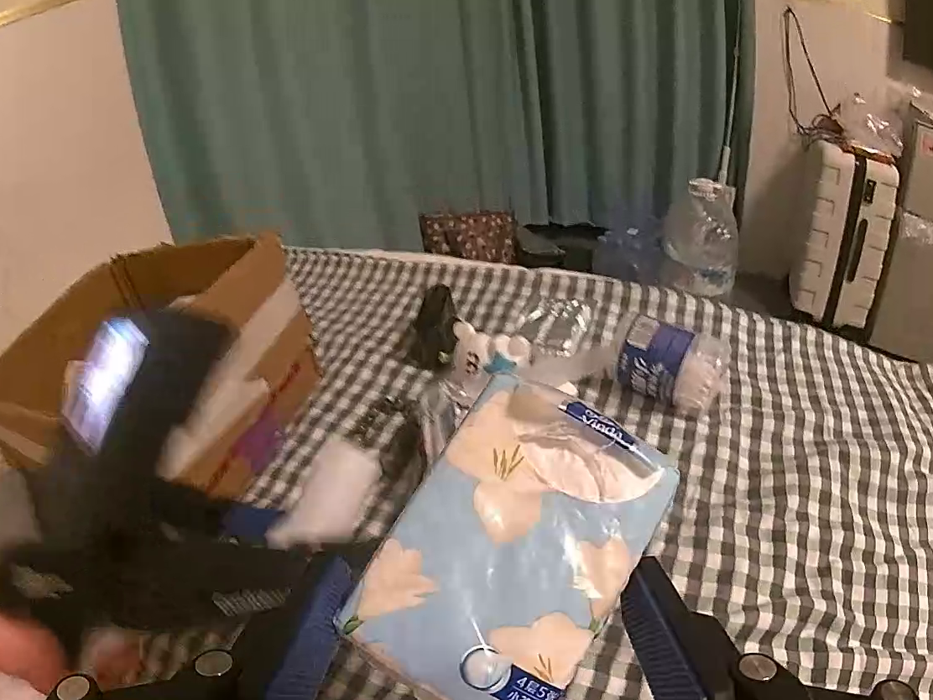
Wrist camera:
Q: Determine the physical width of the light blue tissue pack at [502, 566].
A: 5.1 cm
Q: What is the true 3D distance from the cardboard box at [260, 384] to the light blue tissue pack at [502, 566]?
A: 31.6 cm
